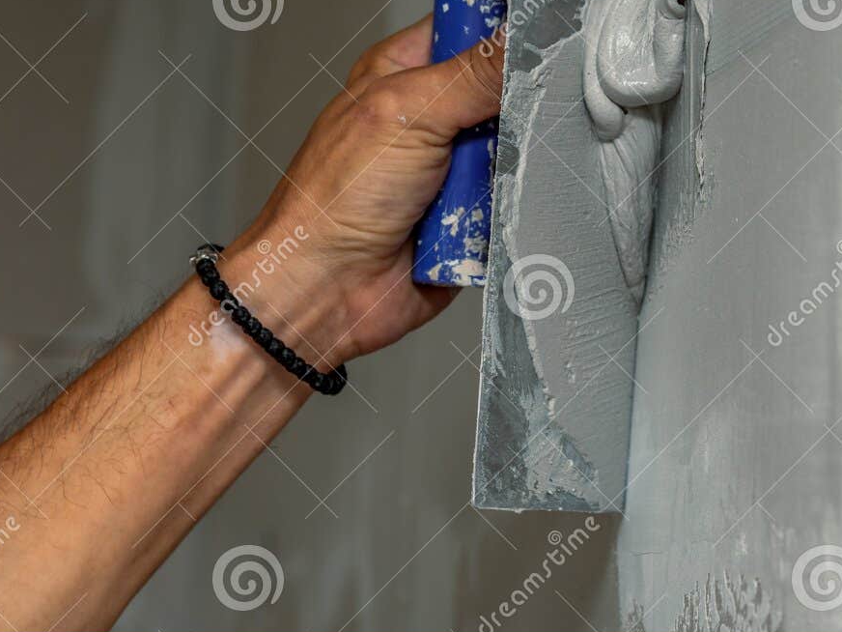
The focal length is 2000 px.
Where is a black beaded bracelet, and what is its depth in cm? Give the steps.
Position in the image: (259, 330)
Opposite edges: (191, 256), (335, 393)
Apparent size = √((335 - 191)² + (393 - 256)²) = 199 px
Physical size ≈ 7.6 cm
Distance = focal length · physical size / apparent size = 2000 · 7.6 / 199 = 76.4 cm
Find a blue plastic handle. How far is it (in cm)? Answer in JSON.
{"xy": [472, 147], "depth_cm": 73.3}
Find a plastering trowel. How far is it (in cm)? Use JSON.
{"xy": [579, 140], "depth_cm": 70.8}
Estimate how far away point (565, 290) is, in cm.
70.7
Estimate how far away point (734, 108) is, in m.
0.680
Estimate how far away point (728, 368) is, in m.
0.671
